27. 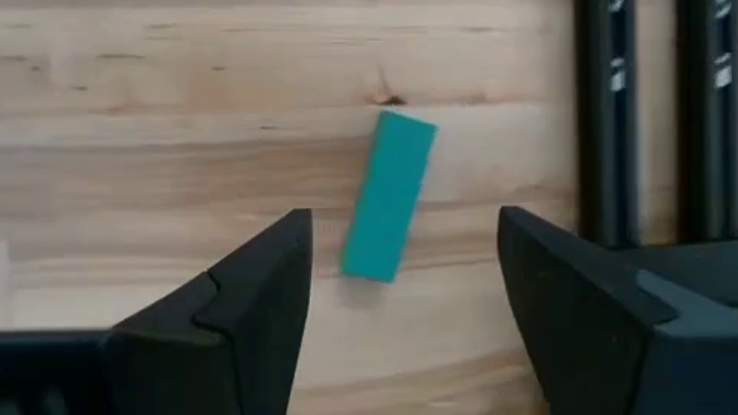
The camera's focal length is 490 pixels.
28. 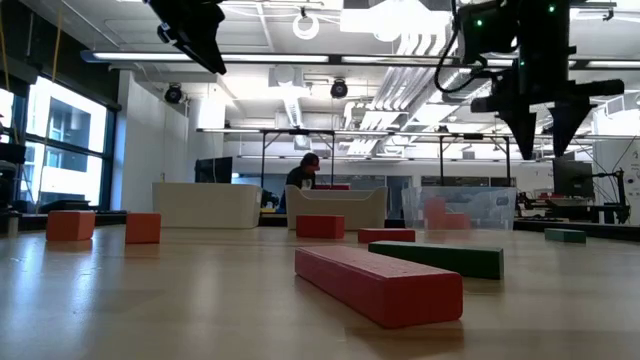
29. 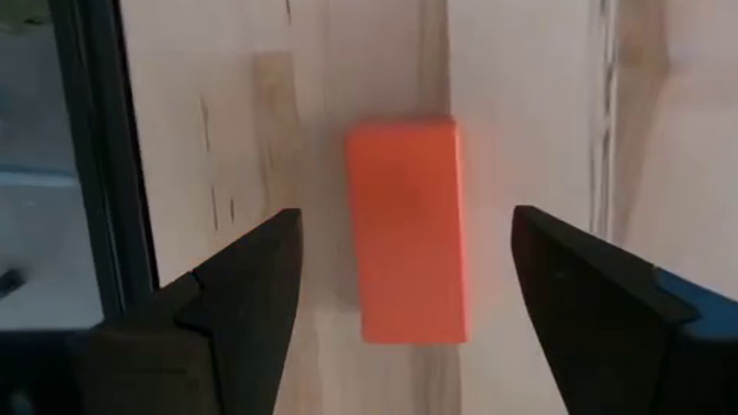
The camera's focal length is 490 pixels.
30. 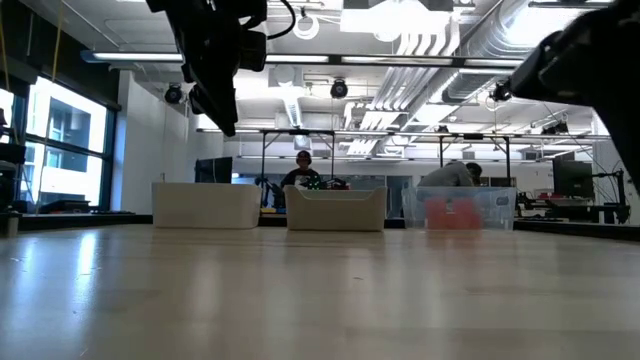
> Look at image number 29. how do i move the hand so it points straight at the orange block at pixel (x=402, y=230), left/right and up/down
Left 1 mm, then down 11 mm.
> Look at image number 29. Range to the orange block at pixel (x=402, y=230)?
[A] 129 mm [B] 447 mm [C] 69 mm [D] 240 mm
[A] 129 mm
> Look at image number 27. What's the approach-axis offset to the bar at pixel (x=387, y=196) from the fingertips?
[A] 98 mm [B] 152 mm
[A] 98 mm
